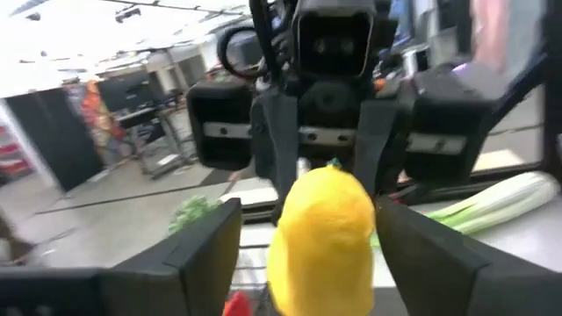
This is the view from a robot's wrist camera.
You point straight at the yellow lemon after moving zero centimetres to the right and one centimetre down.
